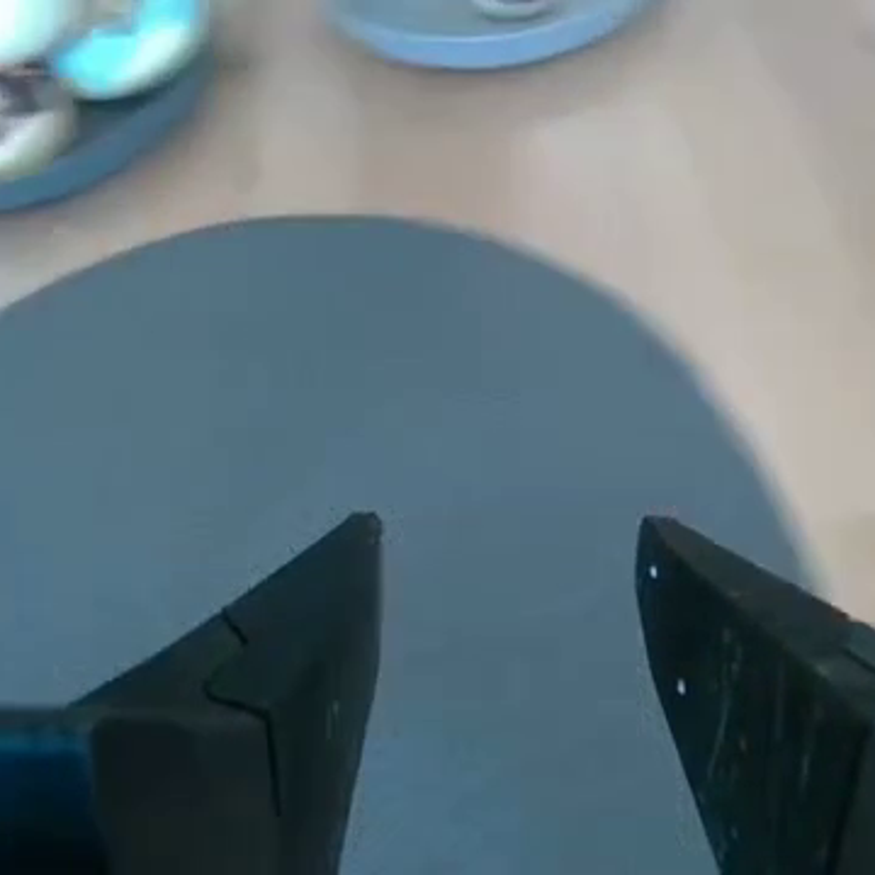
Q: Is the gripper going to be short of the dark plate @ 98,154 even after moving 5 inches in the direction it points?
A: Yes.
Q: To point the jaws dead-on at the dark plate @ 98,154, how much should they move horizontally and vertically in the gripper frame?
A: Left: 6.6 inches / up: 2.0 inches.
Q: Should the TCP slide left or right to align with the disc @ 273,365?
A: Left.
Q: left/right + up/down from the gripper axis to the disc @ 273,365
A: Left: 2.9 inches / down: 0.9 inches.
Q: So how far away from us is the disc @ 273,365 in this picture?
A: About 11.5 inches.
